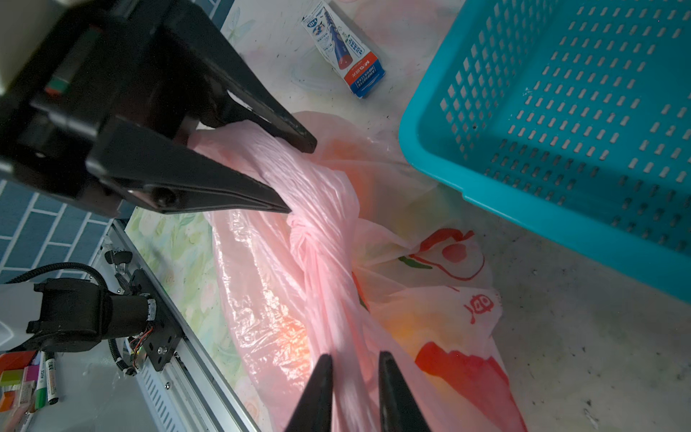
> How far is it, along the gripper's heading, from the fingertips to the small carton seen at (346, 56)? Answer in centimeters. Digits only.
33.9
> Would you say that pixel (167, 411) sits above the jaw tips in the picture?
no
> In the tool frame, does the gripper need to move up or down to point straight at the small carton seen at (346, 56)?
up
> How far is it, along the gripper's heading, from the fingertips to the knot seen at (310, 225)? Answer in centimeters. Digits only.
4.0
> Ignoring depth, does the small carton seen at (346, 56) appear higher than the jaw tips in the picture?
yes
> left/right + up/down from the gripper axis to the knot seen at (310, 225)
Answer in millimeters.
17 to the left, 37 up
